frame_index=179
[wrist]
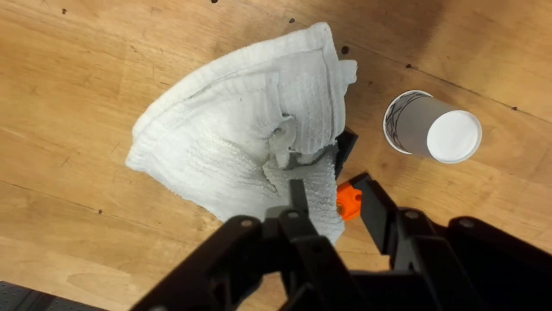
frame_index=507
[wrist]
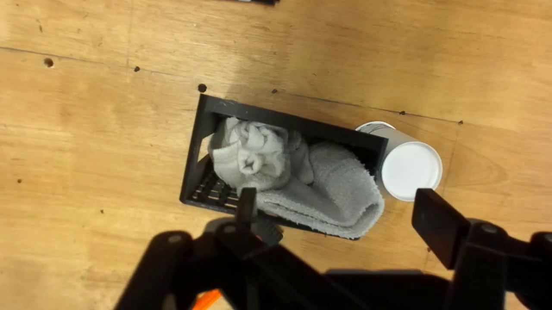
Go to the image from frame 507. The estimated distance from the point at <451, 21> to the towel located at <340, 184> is 24 centimeters.
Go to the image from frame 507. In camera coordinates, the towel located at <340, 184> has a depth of 24 centimeters.
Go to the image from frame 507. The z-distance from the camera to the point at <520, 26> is 34 centimeters.
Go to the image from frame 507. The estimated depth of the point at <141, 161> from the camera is 35 centimeters.
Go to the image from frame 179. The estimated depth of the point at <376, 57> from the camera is 37 centimeters.
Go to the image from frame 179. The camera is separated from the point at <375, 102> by 38 centimeters.
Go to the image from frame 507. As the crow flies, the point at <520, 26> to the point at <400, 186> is 24 centimeters.
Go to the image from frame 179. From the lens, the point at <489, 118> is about 39 centimeters away.
